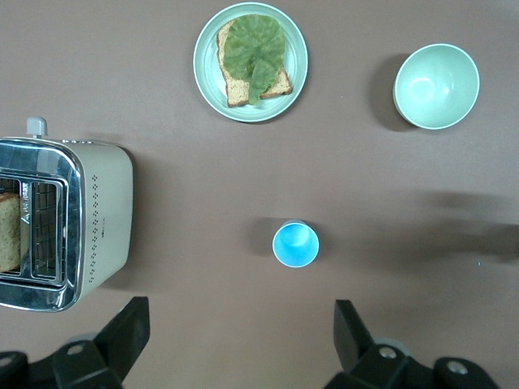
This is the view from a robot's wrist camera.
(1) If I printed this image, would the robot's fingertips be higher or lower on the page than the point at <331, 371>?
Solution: higher
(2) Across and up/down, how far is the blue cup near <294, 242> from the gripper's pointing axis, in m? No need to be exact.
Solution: right 0.07 m; down 0.06 m
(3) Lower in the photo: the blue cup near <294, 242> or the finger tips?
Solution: the finger tips
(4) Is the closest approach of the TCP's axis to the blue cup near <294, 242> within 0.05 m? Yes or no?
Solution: no
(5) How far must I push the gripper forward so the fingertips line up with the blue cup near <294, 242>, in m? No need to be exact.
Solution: about 0.43 m
